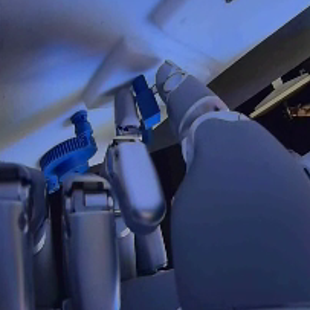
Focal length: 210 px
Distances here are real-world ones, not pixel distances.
The straight-line distance between the spot at pixel [144, 45] and the spot at pixel [130, 110] is 32 mm.
Of the spot at pixel [68, 142] and the spot at pixel [35, 141], the more remote from the camera is the spot at pixel [68, 142].
The actual distance between the spot at pixel [20, 45] and the spot at pixel [33, 81] is close to 25 mm.
From the viewpoint of this photo, the spot at pixel [144, 45] is 114 mm away.
The estimated depth of the spot at pixel [20, 45] from the camera is 71 mm.
The distance between the lens and the spot at pixel [130, 110] is 123 mm.
The image puts the spot at pixel [33, 81] at a depth of 95 mm.
The camera sees the spot at pixel [91, 47] at a depth of 98 mm.
